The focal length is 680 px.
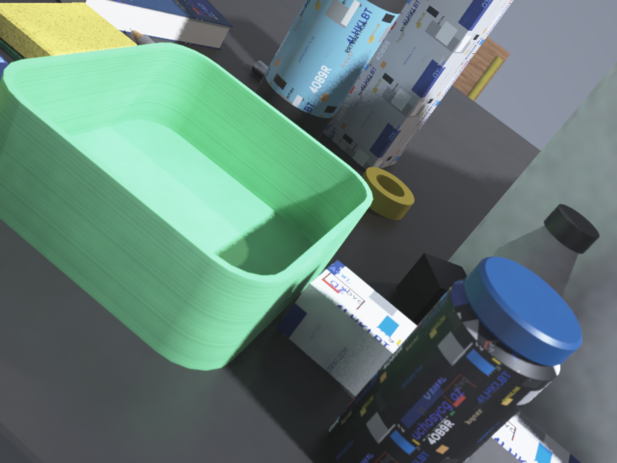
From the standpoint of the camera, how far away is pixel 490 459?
388 millimetres

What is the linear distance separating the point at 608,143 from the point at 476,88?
2103 mm

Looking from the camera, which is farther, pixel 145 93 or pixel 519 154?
pixel 519 154

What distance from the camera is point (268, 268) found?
0.466 metres

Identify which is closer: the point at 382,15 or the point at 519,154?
the point at 382,15

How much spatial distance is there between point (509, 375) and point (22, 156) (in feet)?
0.857

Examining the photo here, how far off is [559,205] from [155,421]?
0.262 m

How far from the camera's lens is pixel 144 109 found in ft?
1.715

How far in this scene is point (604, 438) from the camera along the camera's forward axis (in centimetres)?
41.3

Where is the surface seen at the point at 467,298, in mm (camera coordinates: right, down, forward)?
(72, 30, 308)

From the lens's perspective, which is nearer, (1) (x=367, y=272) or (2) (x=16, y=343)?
(2) (x=16, y=343)

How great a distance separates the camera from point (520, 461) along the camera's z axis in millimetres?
381

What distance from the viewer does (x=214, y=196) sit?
49.9 centimetres

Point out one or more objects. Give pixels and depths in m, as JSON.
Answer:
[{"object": "bin", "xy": [185, 170], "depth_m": 0.505}, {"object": "jar", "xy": [460, 370], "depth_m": 0.304}, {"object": "sponge", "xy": [55, 30], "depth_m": 0.515}]

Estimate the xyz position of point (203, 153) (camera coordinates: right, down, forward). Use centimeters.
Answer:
(-8.2, -6.1, 53.7)

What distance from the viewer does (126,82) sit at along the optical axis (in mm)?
476

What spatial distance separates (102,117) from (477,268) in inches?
11.61

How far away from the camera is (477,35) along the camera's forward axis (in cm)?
64.4
